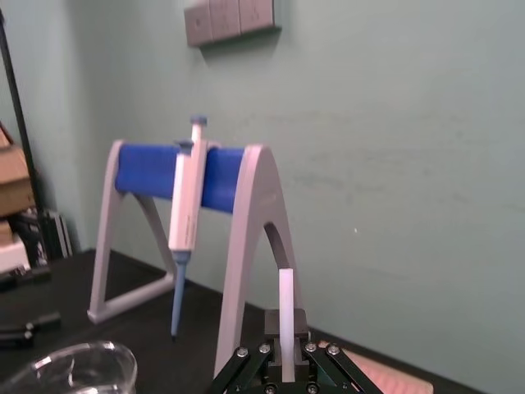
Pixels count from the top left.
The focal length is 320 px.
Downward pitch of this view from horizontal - 14°
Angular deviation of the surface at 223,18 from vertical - 0°
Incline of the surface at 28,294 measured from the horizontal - 0°
